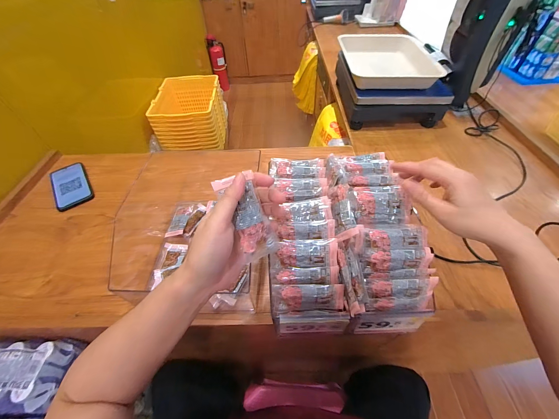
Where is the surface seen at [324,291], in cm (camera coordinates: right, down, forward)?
(5.7, 10.4, 30.7)

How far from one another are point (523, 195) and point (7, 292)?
1112 millimetres

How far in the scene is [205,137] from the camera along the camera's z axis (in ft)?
4.287

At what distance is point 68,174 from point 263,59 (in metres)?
2.254

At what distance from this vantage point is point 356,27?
1.435 meters

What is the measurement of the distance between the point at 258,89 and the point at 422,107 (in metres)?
2.027

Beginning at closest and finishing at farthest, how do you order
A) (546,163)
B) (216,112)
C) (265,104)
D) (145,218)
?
(145,218) → (546,163) → (216,112) → (265,104)

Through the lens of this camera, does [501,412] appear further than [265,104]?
No

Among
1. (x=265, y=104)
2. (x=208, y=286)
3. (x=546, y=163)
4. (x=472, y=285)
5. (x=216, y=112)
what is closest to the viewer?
(x=208, y=286)

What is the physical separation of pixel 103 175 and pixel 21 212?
191 mm

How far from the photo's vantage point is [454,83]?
0.761m

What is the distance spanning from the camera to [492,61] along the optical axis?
67.4 centimetres

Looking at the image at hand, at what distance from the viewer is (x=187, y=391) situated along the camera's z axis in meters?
0.563

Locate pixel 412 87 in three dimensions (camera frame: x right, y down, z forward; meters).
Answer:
(0.378, -0.345, 0.690)

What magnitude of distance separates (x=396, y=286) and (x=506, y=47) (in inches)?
31.22

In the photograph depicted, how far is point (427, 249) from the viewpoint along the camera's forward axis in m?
0.309

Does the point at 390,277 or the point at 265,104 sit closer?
the point at 390,277

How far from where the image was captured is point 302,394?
1.886 feet

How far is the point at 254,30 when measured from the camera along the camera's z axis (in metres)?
2.226

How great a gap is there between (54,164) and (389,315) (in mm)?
910

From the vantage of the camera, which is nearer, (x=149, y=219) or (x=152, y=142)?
(x=149, y=219)

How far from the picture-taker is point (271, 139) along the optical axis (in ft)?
6.760

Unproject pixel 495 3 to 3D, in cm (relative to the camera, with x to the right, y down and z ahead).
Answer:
(52.4, -50.1, 58.9)
